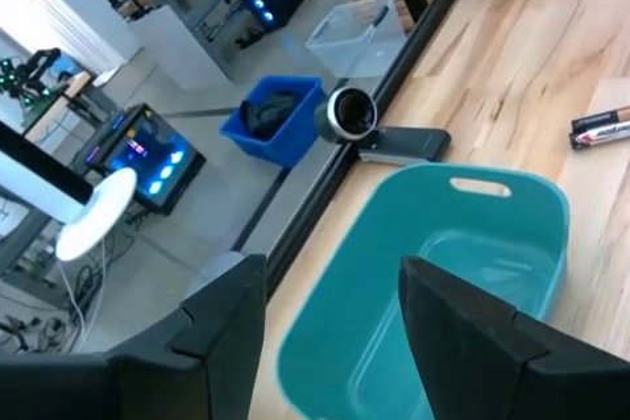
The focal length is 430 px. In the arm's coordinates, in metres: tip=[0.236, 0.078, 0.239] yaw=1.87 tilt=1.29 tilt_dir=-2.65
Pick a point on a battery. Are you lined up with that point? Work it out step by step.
Battery: at (616, 132)
Where the gripper would land if lowered straight down: below the image
Error right in the image: about 0.156 m
Error up in the image: about 0.224 m
Image right, in the arm's axes = (cos(yaw), sin(yaw)) = (cos(1.87), sin(1.87)) = (-0.295, 0.956)
Image up, in the arm's axes = (-sin(yaw), cos(yaw)) = (-0.956, -0.295)
Move = error right * image right + error up * image up = 0.156 * (-0.295, 0.956) + 0.224 * (-0.956, -0.295) = (-0.260, 0.083) m
Target = tip + move = (0.236, 0.078) + (-0.260, 0.083) = (-0.024, 0.161) m
Length of the move = sqrt((-0.260)^2 + 0.083^2) = 0.273 m
Lined up (within 0.02 m)? 0.273 >= 0.02, so no
